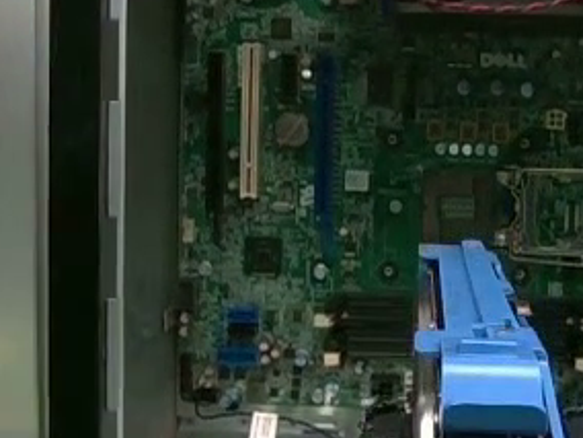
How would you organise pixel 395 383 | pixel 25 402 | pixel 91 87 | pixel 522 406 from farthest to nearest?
pixel 25 402 > pixel 395 383 > pixel 91 87 > pixel 522 406

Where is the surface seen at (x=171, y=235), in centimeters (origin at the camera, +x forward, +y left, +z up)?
(47.1, 6.5, -0.8)

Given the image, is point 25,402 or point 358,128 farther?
point 25,402

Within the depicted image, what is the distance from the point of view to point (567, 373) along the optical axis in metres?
0.459

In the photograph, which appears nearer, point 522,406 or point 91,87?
point 522,406

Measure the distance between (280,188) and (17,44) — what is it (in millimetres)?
179

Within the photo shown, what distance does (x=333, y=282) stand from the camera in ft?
1.555

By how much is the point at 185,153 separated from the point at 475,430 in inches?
14.29

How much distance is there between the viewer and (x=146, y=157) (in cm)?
39.1

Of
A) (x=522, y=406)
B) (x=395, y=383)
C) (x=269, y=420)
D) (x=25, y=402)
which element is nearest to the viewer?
(x=522, y=406)

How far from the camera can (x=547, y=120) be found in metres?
0.433

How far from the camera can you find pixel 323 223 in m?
0.469

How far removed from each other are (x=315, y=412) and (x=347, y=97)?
183 millimetres

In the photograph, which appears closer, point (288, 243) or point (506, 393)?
point (506, 393)

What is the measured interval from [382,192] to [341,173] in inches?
1.01

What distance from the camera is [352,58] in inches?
17.93

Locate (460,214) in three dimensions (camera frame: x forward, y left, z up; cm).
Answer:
(45.6, -9.6, 0.2)

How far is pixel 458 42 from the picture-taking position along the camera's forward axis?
443mm

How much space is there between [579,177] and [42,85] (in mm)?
318

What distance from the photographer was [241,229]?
0.478 m

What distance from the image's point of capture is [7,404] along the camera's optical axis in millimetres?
533

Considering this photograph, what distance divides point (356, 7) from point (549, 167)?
5.57 inches

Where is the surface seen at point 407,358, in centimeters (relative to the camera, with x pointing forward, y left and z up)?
(47.0, -6.7, -8.0)
